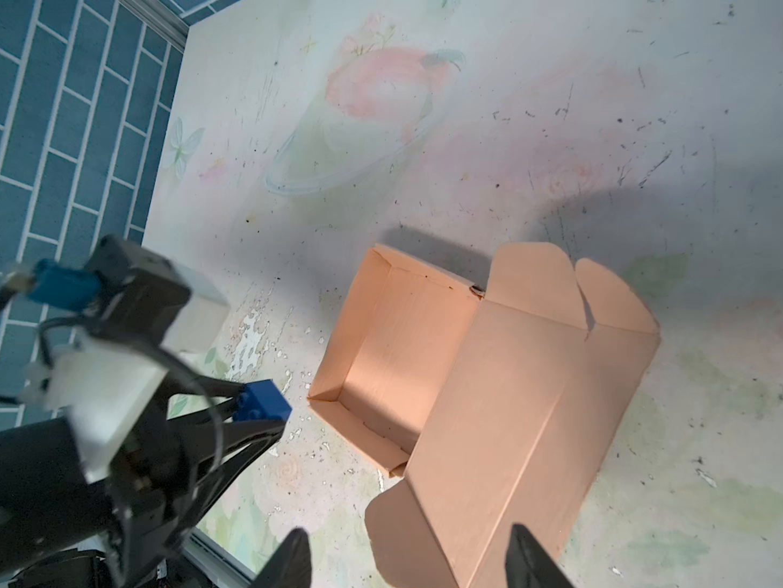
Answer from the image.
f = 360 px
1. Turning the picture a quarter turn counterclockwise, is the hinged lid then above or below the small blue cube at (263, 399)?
Above
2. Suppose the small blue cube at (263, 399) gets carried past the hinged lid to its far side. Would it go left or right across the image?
Right
